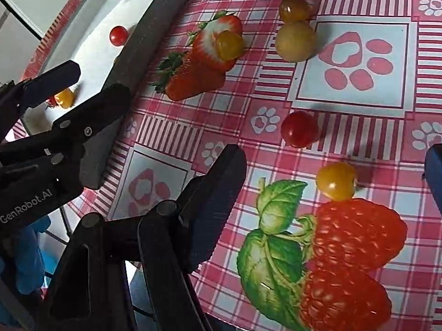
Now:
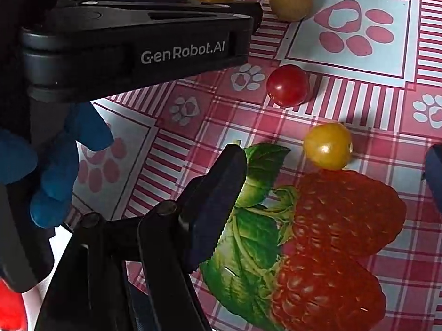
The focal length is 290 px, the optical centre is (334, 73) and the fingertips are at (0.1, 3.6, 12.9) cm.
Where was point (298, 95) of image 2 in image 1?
[308, 138]
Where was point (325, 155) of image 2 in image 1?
[333, 191]
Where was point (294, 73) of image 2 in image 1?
[304, 114]
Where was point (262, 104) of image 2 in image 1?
[280, 144]
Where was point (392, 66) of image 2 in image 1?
[392, 97]
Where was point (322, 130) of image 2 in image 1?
[331, 166]
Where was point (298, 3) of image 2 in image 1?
[301, 47]
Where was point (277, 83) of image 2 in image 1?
[289, 128]
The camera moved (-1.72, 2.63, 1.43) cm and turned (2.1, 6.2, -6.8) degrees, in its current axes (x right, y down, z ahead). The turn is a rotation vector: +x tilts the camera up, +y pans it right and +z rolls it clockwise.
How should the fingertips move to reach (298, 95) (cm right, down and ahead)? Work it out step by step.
Match in image 1: (308, 138)
Lens distortion: small
Without the rotation = (308, 138) rotated by (-2.1, -6.2, 6.8) degrees = (267, 145)
Shift in y = 145 − 95 = 50 px
Pixels from centre = 145 − 73 = 72 px
Depth = (focal length × move down − pixels from centre × move ahead) ÷ shift = (290 × 2.63 − 72 × 1.43) ÷ 50 = (762.7 − 102.96) ÷ 50 = 659.74 ÷ 50 = 13.2 cm
Right of the camera = (x − centre x) × depth ÷ focal length = (298 − 334) × 13.2 ÷ 290 = -1.6 cm
Down from the camera = (y − centre y) × depth ÷ focal length = (95 − 73) × 13.2 ÷ 290 = 1.0 cm
From the fingertips = (right, down, depth) − fingertips = (-1.6, 1.0, 13.2) − (0.1, 3.6, 12.9) = (-1.7, -2.6, 0.3) cm
If I closed now, would that point be between the fingertips? no
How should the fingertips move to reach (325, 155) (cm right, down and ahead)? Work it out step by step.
Match in image 1: (333, 191)
Lens distortion: too large to triangulate
Depth by eye ≈ 11.1 cm
Right of the camera = (x − centre x) × depth ÷ focal length = (325 − 334) × 11.1 ÷ 290 = -0.3 cm
Down from the camera = (y − centre y) × depth ÷ focal length = (155 − 73) × 11.1 ÷ 290 = 3.1 cm
From the fingertips = (right, down, depth) − fingertips = (-0.3, 3.1, 11.1) − (0.1, 3.6, 12.9) = (-0.4, -0.5, -1.8) cm
If I closed now, would that point be between the fingertips? yes
